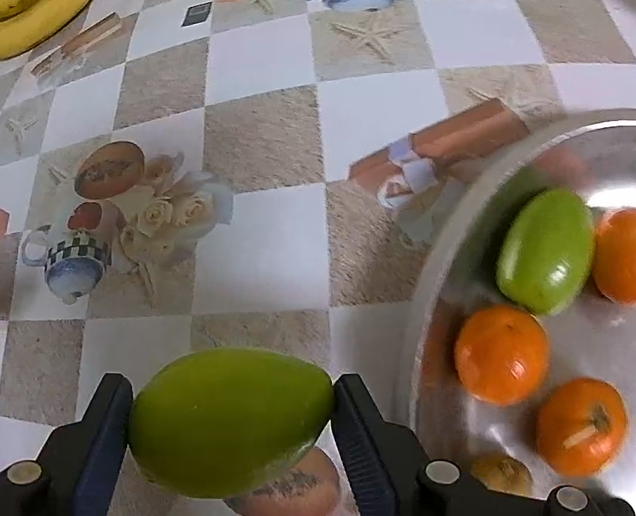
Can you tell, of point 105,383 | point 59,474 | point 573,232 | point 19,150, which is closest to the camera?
point 59,474

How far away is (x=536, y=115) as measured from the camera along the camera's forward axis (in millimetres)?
207

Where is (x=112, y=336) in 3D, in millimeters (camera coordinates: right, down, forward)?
(-104, 41, 216)

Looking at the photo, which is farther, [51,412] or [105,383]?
[51,412]

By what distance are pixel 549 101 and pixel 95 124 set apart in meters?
0.273

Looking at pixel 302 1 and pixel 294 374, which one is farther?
pixel 302 1

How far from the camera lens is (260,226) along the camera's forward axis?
21.8 centimetres

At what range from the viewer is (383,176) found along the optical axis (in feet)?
0.697

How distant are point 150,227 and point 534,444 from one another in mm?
211

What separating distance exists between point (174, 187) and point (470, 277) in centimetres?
15.8

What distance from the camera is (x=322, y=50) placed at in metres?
0.245

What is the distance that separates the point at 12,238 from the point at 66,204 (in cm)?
5.0

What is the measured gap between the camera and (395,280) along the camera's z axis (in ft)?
0.643

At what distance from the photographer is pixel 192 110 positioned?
25.2 centimetres

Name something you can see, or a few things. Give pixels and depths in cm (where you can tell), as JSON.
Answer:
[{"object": "round orange fruits", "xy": [501, 353], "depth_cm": 15.0}, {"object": "shiny round metal tray", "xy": [629, 156]}, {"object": "big smooth green oval fruit", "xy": [230, 431], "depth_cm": 9.6}]

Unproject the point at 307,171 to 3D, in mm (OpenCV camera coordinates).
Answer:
(-5, -42, 222)

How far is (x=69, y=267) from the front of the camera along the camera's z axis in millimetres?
237

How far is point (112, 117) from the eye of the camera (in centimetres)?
26.8
